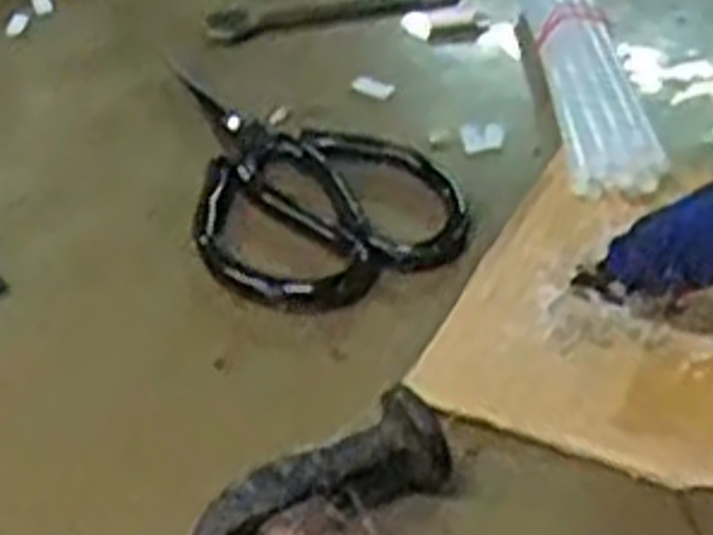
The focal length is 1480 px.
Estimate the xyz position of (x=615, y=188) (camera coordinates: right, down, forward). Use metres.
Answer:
(0.101, -0.031, 0.568)

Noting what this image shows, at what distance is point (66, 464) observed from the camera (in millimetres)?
488

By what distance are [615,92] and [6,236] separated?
0.827 ft

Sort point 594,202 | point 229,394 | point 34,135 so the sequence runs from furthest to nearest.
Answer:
1. point 34,135
2. point 594,202
3. point 229,394

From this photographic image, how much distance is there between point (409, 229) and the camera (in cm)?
57.1

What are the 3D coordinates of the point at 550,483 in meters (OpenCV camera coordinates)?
(0.062, 0.069, 0.469)

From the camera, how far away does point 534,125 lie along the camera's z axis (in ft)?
2.049

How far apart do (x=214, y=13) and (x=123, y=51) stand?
0.052 meters

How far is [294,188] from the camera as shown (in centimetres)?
59.7

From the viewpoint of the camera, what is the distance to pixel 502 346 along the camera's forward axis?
0.516 m

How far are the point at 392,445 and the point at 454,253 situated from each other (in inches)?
5.16

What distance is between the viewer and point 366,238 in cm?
56.7

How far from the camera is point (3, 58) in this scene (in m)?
0.707

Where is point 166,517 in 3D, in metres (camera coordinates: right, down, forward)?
(-0.059, 0.078, 0.471)

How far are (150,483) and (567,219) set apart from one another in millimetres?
194

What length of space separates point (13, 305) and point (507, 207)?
0.633 feet

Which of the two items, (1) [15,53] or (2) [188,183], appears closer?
(2) [188,183]

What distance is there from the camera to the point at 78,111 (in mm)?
677

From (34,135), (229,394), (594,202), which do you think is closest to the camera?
(229,394)

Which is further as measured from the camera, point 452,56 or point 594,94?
point 452,56

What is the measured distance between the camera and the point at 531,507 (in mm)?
467

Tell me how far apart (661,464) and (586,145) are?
0.161 metres
